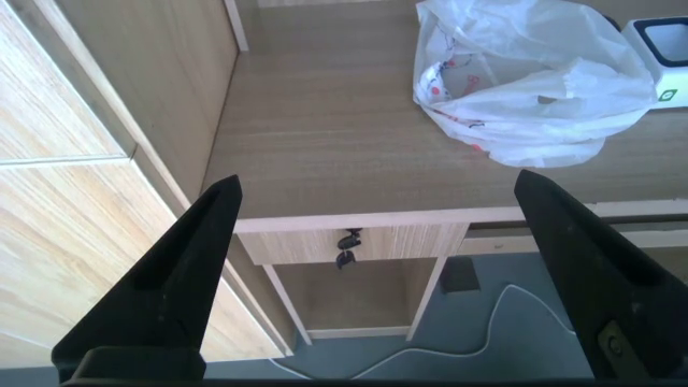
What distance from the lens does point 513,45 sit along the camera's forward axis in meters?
0.527

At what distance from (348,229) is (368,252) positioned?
0.080m

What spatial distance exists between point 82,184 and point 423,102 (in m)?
0.391

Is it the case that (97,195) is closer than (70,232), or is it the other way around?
(97,195)

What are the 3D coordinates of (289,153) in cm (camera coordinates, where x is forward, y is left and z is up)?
(44.3, 6.9, 6.1)

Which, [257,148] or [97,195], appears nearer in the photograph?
[97,195]

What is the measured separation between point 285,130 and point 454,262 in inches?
33.10

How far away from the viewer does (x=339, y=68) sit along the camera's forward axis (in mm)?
541

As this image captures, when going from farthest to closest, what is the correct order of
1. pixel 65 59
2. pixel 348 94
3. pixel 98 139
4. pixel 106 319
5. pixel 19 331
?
pixel 19 331 → pixel 348 94 → pixel 98 139 → pixel 65 59 → pixel 106 319

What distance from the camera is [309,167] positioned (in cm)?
42.8

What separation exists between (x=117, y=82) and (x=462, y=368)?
0.992 meters

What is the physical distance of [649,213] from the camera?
1.311 ft

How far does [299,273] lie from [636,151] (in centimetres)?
64.2

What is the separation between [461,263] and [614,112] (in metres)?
0.797

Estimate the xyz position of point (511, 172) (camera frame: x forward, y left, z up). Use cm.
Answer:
(41.6, -19.6, 3.5)

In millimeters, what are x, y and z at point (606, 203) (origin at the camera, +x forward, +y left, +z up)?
(390, -291, -1)

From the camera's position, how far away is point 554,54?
0.514 m

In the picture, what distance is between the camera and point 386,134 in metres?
0.456

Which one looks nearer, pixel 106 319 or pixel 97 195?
pixel 106 319

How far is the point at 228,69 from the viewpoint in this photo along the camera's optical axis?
20.66 inches

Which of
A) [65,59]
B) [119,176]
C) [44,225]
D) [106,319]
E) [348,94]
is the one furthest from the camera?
[348,94]

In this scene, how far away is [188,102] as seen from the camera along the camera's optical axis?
1.280ft

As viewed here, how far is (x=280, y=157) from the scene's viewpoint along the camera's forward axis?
43.9 centimetres
